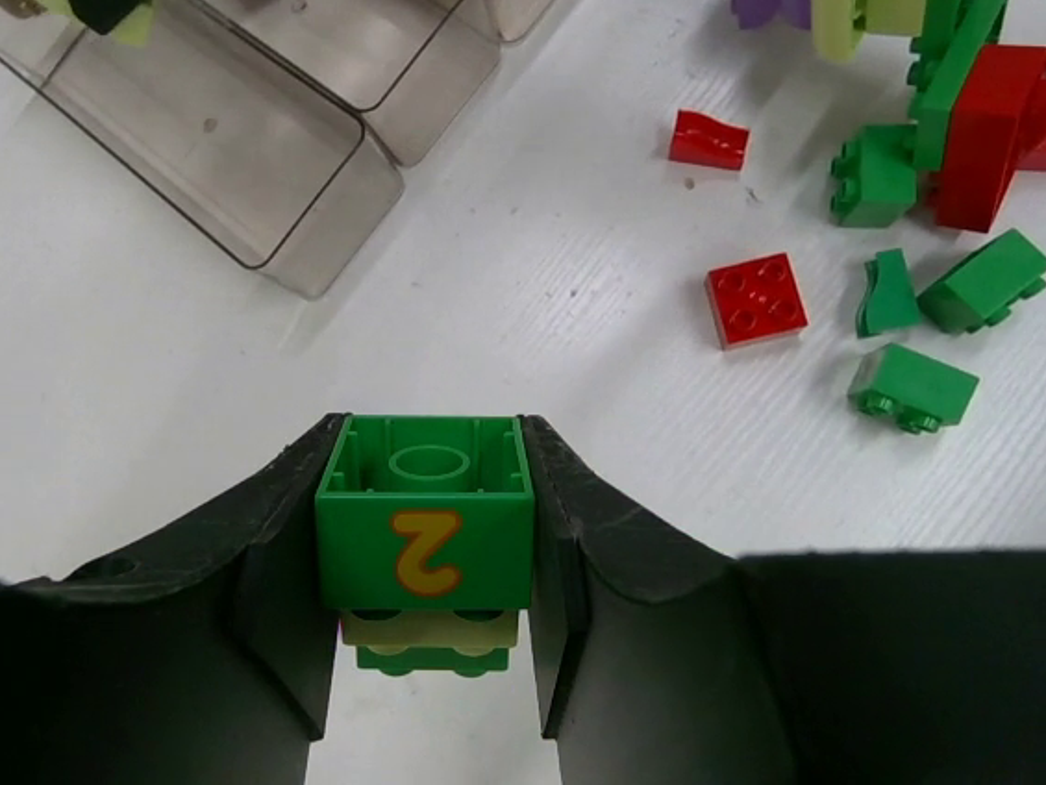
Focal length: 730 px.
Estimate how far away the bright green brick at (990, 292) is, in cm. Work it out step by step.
True span ≈ 2.5 cm
Edges: (964, 258), (1007, 314)
Span in the image = √((1007 - 964)² + (314 - 258)²) = 71 px
Depth = focal length × true span / span in the image = 730 × 2.5 / 71 = 25.7 cm
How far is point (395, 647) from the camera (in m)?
0.117
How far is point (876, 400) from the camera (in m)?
0.267
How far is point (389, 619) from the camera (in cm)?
11.5
